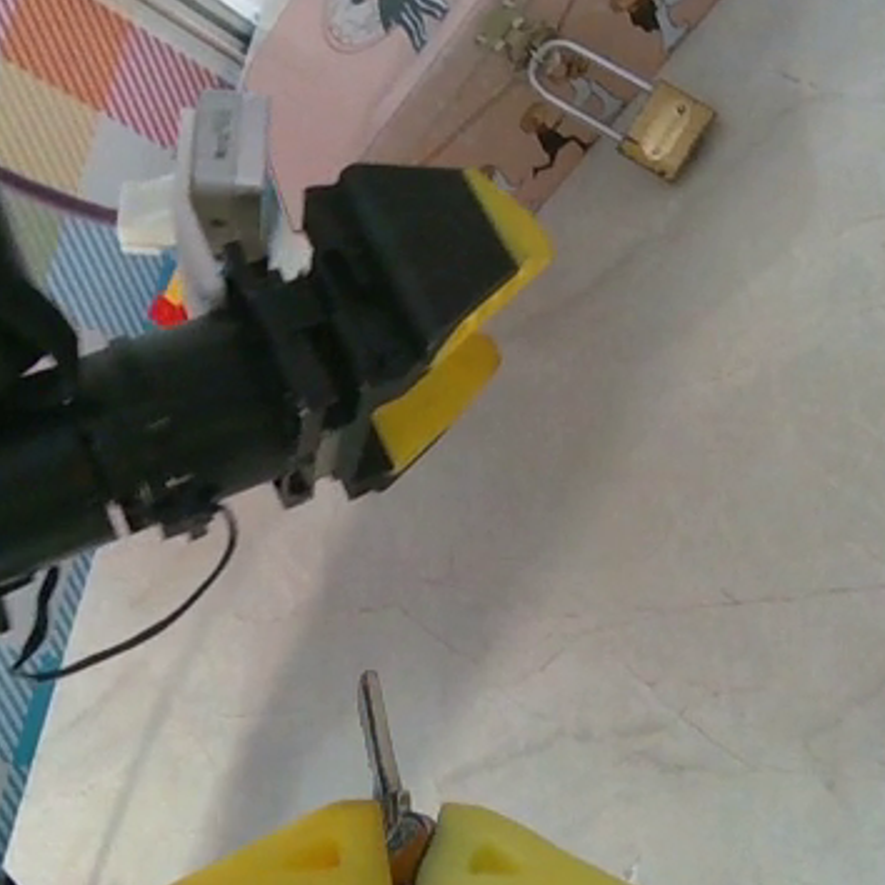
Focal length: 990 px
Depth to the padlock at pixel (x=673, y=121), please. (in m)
About 0.368 meters.
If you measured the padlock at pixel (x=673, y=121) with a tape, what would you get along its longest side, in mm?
About 75 millimeters.
